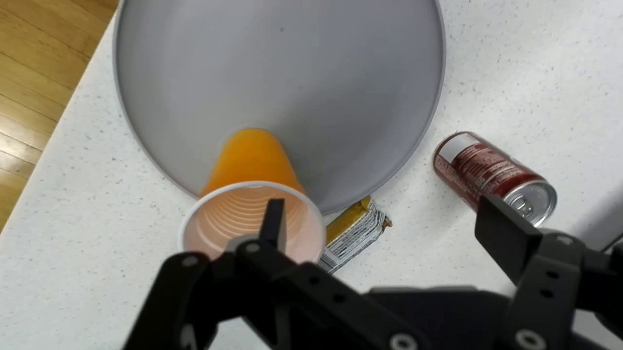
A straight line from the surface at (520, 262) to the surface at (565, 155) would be 34.8 centimetres long.
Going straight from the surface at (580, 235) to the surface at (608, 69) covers 22.6 centimetres.
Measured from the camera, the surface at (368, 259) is 42.0 centimetres away.
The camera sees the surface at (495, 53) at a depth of 32.7 centimetres.
